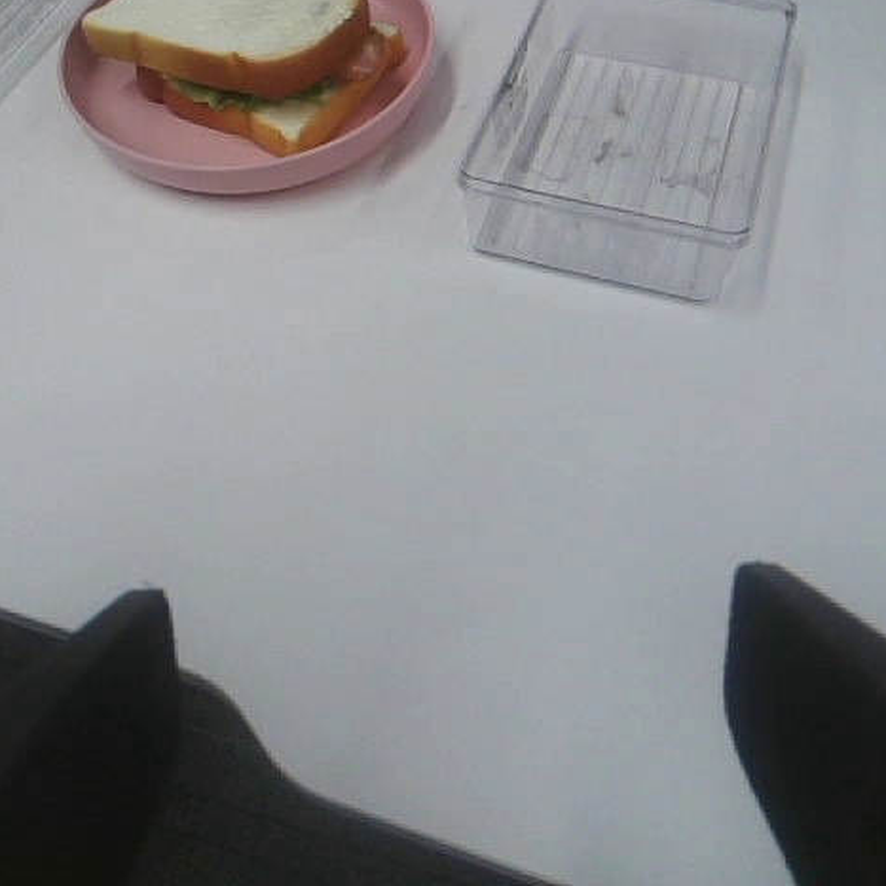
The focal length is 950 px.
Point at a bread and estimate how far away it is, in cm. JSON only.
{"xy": [266, 36], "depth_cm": 47.1}
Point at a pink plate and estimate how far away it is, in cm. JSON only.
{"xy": [156, 145], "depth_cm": 50.4}
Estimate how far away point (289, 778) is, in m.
0.325
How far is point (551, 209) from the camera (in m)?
0.428
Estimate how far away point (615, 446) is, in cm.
40.0
